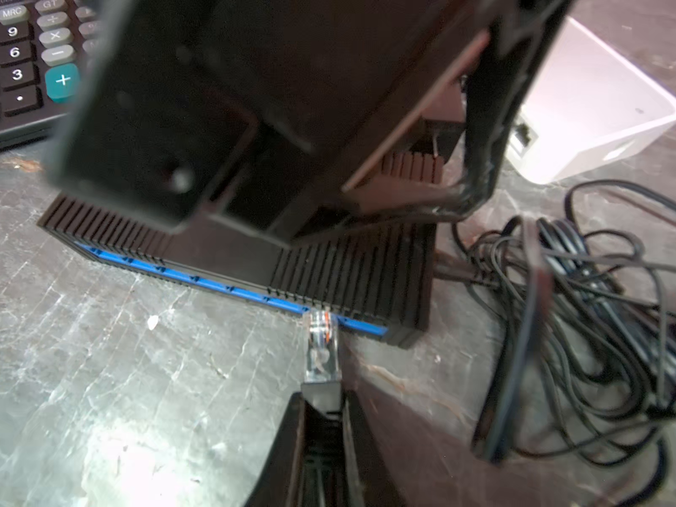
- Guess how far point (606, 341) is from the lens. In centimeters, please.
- I'd say 10.9 centimeters.
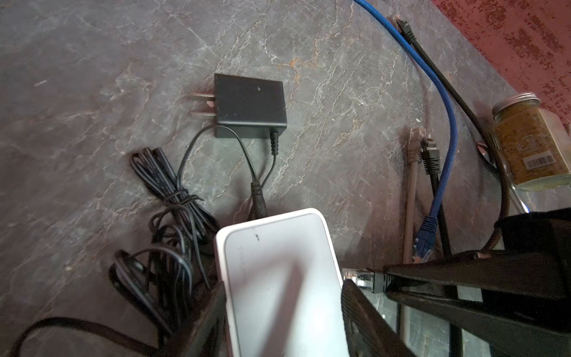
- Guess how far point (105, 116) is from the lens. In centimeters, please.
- I'd say 12.9 centimeters.
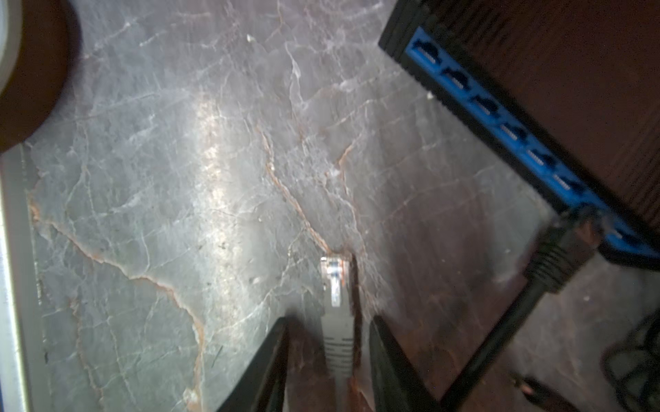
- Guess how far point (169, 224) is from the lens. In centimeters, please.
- I'd say 9.6 centimeters.
